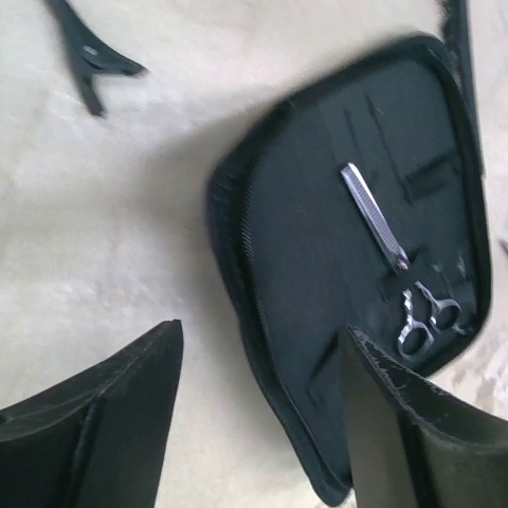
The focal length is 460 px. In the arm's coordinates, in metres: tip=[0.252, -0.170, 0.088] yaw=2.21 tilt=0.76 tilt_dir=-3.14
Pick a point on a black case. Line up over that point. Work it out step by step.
Black case: pixel (383, 116)
Going straight down, the gripper lands at: (180, 270)
Gap right in the picture ≈ 0.111 m
Gap up in the picture ≈ 0.073 m
Picture right, in the arm's axes = (cos(yaw), sin(yaw)) = (cos(2.21), sin(2.21)) = (-0.597, 0.803)
Picture up, in the arm's axes = (-sin(yaw), cos(yaw)) = (-0.803, -0.597)
Move = gap right × picture right + gap up × picture up = 0.111 × (-0.597, 0.803) + 0.073 × (-0.803, -0.597) = (-0.125, 0.046) m
New position = tip + move = (0.252, -0.170) + (-0.125, 0.046) = (0.127, -0.124) m
Distance to move = √((-0.125)² + 0.046²) = 0.133 m
Lined up already (within 0.02 m)? 0.133 ≥ 0.02, so no
